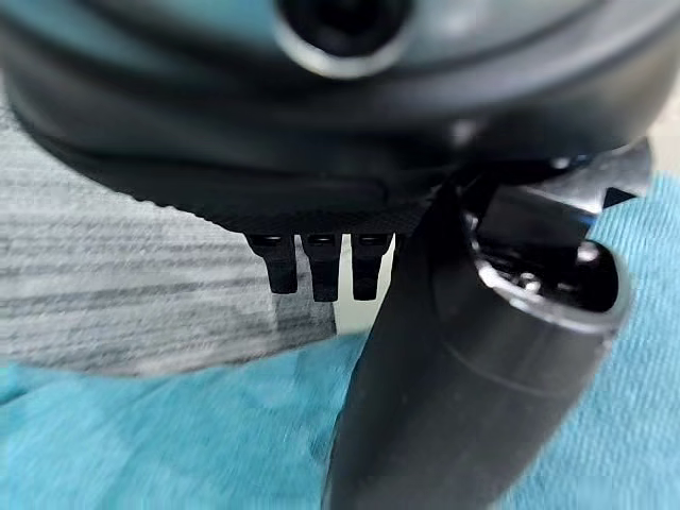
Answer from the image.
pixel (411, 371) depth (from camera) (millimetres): 61
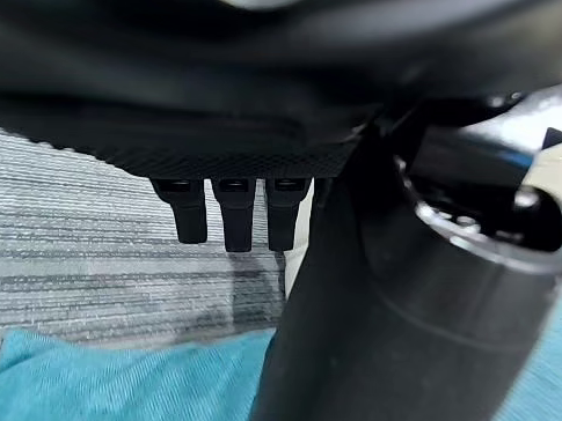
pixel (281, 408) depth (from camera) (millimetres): 75
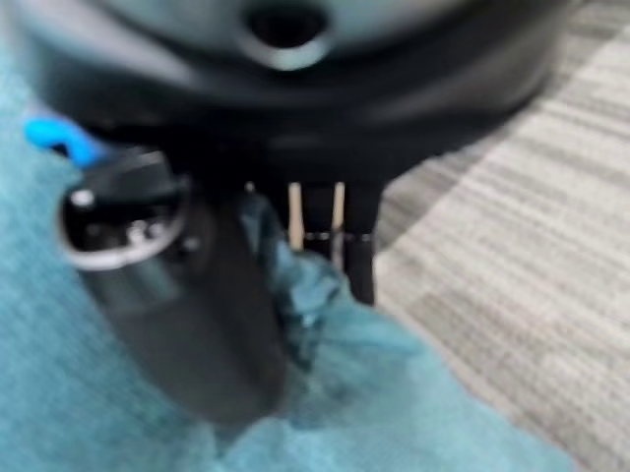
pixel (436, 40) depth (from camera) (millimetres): 39
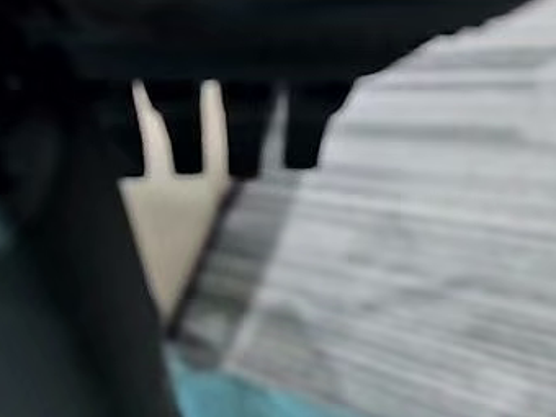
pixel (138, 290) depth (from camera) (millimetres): 64
